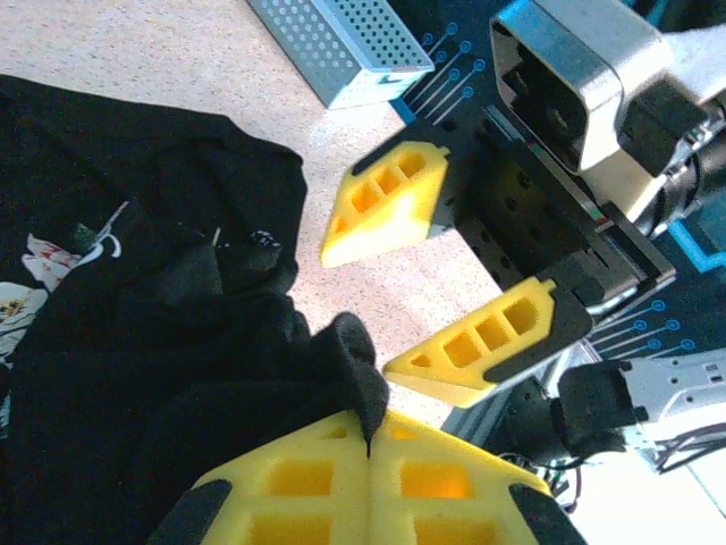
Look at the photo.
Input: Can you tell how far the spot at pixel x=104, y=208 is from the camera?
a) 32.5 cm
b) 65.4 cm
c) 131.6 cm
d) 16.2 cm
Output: a
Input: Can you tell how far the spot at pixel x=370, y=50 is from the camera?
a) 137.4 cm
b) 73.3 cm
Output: b
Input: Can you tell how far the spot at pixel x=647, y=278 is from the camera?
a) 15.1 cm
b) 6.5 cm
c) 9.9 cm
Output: a
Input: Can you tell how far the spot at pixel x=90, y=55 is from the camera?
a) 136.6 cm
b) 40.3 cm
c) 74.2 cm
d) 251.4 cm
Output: b
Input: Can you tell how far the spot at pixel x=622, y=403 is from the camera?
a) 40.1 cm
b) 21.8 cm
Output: a
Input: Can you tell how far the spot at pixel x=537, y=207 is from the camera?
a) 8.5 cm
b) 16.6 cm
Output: b
